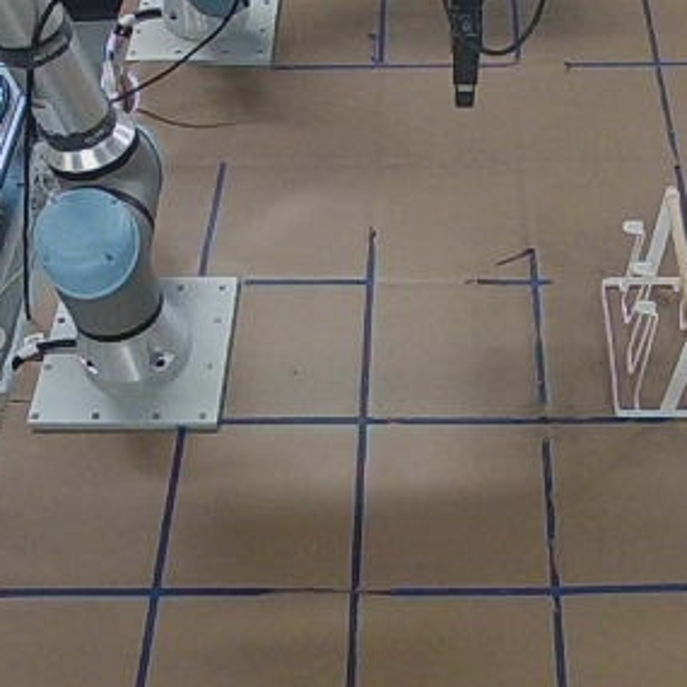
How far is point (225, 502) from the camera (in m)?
1.120
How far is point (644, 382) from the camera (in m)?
1.207
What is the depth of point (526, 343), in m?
1.243
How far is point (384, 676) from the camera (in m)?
1.011
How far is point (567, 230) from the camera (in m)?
1.347
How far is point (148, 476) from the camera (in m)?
1.144
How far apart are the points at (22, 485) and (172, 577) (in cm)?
24.3
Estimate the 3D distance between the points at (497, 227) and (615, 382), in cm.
32.5
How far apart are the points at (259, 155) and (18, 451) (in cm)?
61.0
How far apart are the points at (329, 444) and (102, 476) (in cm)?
29.3
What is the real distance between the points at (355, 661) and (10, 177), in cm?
204.1
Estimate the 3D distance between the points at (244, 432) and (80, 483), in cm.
21.6
